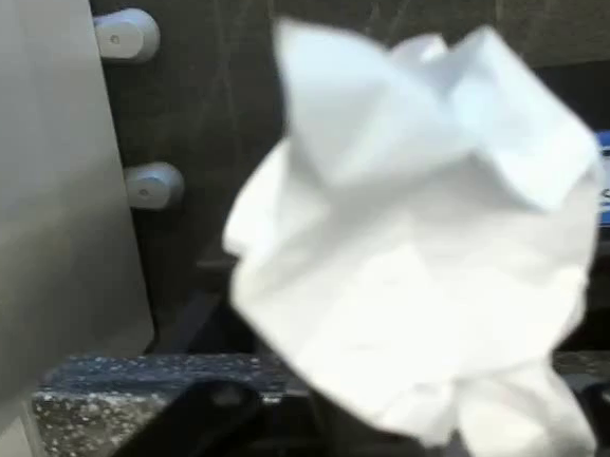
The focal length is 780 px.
At what distance from the camera does the surface at (367, 200) appear, in cm? Number only.
12.4
What's the spatial distance between the surface at (327, 182) and the surface at (477, 172), in cm? Number only.
2.4
i need the depth for the surface at (273, 1)
(Unit: cm) Number only.
109.1
Tell me how far into the scene the surface at (211, 168) sits, measured from the camera. (Unit: cm) Number only.
119.8
camera to the surface at (327, 182) distance pls
(Unit: cm) Number only.
12.3
The surface at (4, 15) — depth, in cm? Number only.
88.6
Give the depth of the surface at (477, 172) relative to the camera. (Unit: cm) Number only.
12.3
What's the distance from my viewpoint to the surface at (495, 397), in cm? Number only.
12.2
